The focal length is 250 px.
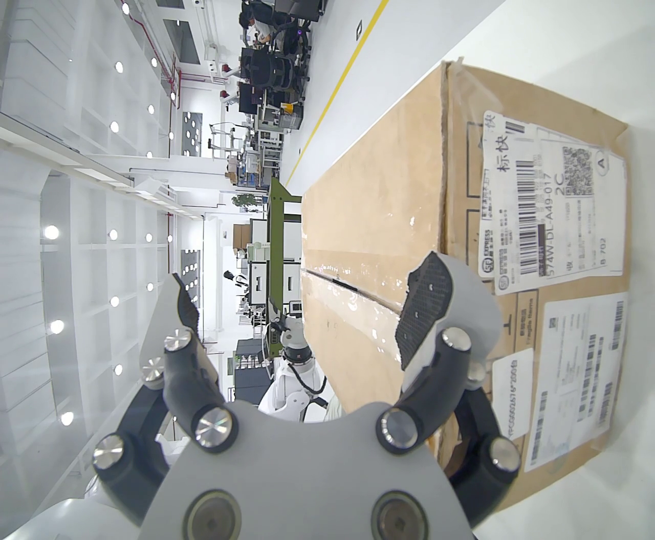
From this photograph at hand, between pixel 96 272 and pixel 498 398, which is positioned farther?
pixel 96 272

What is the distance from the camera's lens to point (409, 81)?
1.29 m

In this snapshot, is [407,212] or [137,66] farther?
[137,66]

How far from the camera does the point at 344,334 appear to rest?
22.3cm

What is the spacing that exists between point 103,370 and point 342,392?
6107 millimetres

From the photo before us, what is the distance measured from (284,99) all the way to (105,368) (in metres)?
5.72

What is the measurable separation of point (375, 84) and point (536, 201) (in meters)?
1.97

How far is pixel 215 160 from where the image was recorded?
5067 millimetres

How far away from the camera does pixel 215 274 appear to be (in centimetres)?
611.2

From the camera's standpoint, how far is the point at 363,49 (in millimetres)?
1836

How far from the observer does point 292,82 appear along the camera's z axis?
3.25m

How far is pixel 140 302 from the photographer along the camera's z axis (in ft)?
17.96

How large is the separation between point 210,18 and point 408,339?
22.021 feet

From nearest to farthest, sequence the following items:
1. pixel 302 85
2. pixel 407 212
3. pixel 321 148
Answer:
pixel 407 212 → pixel 321 148 → pixel 302 85

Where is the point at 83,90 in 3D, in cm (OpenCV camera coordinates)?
(-377.1, -267.1, 349.4)

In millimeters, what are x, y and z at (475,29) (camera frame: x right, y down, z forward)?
(177, -260, 249)

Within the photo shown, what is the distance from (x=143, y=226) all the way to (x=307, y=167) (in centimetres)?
472.0

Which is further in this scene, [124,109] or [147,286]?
[147,286]

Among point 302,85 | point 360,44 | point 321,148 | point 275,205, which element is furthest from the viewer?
point 302,85

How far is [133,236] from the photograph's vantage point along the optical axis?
5.30m

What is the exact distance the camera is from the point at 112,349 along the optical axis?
4.59 meters

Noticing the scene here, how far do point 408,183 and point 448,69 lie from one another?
0.05 m

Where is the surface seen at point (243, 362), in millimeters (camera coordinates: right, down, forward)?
(-1697, 2297, 5301)
